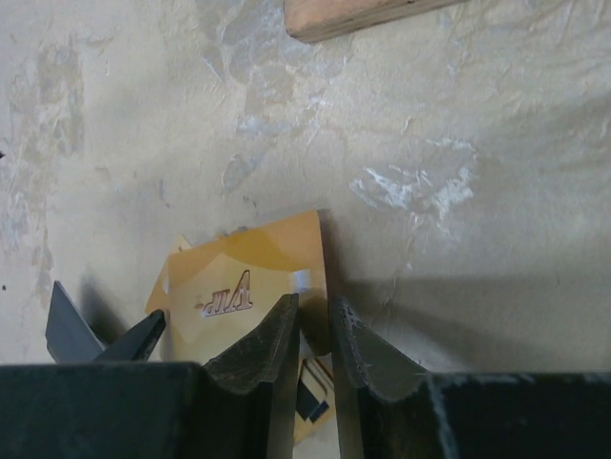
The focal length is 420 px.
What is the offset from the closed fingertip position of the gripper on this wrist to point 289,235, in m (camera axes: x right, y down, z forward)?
(-0.010, -0.026, 0.015)

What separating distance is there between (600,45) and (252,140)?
131mm

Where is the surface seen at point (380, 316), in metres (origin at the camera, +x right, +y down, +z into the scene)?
(0.028, 0.032, 0.154)

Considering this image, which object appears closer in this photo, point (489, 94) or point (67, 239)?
point (489, 94)

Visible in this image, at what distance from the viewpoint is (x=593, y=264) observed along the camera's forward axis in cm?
11.0

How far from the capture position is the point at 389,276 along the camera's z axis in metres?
0.151

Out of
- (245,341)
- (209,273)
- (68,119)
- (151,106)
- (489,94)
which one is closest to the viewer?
(245,341)

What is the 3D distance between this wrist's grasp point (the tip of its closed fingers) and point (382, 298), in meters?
0.025

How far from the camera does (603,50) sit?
0.105 m

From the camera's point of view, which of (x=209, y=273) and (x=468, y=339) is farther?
(x=209, y=273)

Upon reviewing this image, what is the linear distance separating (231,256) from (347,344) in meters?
0.095

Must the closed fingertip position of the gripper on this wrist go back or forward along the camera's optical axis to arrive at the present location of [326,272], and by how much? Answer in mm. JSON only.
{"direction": "forward", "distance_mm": 20}

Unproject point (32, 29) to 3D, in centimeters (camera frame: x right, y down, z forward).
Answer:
(-21.0, -15.4, 32.7)

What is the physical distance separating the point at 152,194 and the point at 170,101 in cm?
5.4

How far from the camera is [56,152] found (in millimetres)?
318

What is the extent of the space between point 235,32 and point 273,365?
160 mm

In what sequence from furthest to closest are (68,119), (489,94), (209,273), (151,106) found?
(68,119), (151,106), (209,273), (489,94)

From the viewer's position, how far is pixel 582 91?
0.109 metres

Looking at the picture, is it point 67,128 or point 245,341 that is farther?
point 67,128

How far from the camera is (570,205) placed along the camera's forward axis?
113 millimetres

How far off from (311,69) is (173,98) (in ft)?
0.306

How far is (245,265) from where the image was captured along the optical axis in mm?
173

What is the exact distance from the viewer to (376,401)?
4.3 cm

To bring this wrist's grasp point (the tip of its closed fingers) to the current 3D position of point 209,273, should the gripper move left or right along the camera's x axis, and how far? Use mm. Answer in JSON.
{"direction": "left", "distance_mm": 46}

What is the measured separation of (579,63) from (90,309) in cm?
32.2

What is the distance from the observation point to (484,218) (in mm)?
128

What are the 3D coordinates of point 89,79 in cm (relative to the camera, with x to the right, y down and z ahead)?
(-14.2, -9.8, 27.8)
